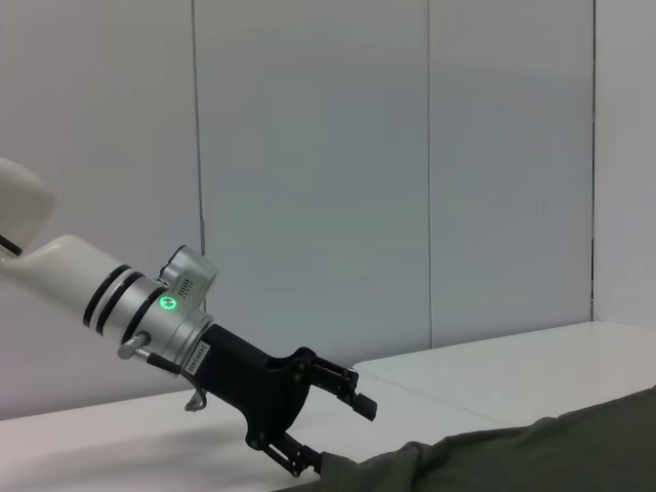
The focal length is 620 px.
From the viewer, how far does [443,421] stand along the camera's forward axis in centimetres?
69.0

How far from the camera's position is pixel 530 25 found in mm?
1149

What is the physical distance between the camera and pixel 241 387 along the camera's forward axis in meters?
0.52

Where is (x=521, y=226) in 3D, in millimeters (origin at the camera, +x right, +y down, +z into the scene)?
(352, -40, 1174)

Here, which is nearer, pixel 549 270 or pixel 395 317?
pixel 395 317

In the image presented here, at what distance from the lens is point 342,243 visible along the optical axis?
0.98 m

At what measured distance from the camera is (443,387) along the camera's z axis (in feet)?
2.71

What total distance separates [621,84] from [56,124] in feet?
3.31

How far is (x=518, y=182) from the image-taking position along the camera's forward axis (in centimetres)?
116.2

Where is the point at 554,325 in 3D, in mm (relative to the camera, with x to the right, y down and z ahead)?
(434, 154, 1234)

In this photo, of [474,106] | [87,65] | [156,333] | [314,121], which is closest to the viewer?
[156,333]

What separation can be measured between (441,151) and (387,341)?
338 mm

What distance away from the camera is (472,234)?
1114mm

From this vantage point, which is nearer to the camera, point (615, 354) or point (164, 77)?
point (164, 77)

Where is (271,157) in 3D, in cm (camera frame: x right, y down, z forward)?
(-9.2, -13.2, 90.6)

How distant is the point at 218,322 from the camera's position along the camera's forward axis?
2.894ft

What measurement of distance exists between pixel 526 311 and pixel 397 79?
0.51 meters

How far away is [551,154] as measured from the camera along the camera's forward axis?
3.940ft

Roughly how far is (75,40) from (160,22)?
0.362 feet

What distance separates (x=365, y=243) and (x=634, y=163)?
1.894ft

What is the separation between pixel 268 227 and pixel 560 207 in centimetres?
62.4

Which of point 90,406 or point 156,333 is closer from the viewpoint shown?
point 156,333

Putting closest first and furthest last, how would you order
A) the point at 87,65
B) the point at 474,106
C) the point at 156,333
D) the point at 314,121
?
the point at 156,333 → the point at 87,65 → the point at 314,121 → the point at 474,106
